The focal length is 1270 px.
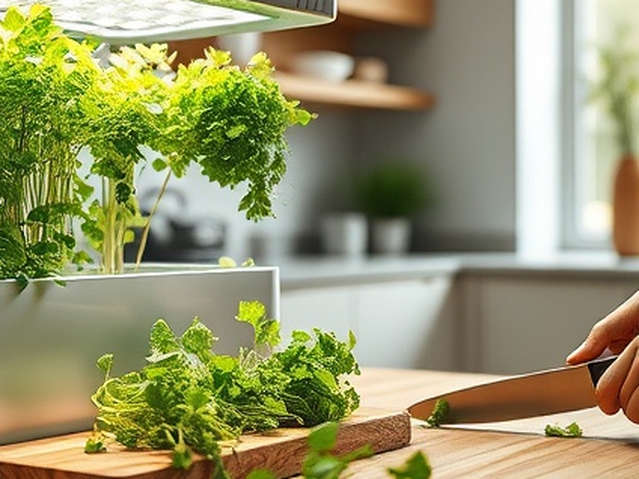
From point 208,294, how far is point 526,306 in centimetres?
261

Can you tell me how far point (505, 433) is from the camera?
1321 mm

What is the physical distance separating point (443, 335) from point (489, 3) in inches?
49.6

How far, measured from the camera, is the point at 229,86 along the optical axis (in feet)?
3.87

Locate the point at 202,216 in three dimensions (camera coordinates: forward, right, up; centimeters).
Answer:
(405, -37, 7)

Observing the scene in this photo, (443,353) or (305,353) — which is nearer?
(305,353)

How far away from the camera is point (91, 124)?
1.17 meters

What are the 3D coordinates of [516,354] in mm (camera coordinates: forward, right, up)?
(3806, 586, -343)

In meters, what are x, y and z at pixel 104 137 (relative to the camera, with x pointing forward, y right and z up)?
(1.18, -0.20, 0.10)

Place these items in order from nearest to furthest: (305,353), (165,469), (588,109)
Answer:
(165,469)
(305,353)
(588,109)

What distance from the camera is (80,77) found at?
114 cm

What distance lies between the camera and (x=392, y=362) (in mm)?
3649

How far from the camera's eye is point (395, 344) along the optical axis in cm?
366

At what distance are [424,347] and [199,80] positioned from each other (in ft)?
8.81

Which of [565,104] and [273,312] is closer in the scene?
[273,312]

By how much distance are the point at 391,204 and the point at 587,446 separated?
3.31m

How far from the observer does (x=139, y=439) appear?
1053mm

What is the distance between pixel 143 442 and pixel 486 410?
1.43 ft

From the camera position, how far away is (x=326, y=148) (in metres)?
4.69

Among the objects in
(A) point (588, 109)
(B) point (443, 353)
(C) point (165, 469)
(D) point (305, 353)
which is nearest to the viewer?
(C) point (165, 469)

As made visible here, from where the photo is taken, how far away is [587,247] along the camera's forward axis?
4.60 metres

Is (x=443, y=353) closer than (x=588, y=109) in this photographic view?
Yes

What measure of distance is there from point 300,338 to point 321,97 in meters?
2.82
